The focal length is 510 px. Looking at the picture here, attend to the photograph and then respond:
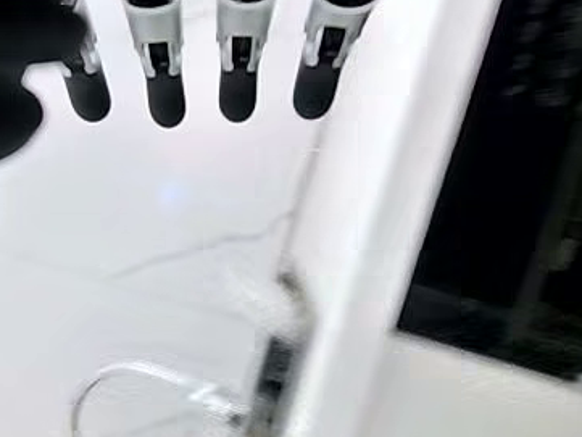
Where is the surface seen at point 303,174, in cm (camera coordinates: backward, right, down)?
(-66.2, 1.5, -5.6)

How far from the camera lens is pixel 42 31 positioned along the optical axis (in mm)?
59

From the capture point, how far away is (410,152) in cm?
28.5

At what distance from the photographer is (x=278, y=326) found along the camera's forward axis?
1.529ft

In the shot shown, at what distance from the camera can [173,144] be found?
64.4 cm

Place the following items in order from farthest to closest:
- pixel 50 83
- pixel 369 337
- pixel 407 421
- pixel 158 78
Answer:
1. pixel 50 83
2. pixel 407 421
3. pixel 369 337
4. pixel 158 78

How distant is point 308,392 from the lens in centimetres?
35.1

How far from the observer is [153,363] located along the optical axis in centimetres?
65.0

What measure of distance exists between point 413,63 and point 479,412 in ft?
0.806

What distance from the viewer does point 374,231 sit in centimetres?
29.8

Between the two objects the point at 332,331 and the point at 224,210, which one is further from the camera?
the point at 224,210

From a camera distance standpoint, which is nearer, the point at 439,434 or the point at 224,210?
the point at 439,434

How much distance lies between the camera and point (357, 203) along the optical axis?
0.362 meters

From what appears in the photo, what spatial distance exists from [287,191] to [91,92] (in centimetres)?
51.3

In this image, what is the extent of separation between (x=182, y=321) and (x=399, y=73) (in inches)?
17.26

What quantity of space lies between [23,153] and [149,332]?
0.293 metres

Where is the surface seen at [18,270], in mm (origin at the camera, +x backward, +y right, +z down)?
(-630, -363, 71)

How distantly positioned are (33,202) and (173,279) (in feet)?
0.712

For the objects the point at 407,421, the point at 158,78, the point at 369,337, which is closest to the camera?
the point at 158,78

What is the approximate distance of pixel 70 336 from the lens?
0.637 meters

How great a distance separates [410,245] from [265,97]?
40.3cm

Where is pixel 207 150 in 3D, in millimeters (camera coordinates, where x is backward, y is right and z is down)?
(-649, -107, -88)

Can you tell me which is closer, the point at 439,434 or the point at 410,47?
the point at 410,47
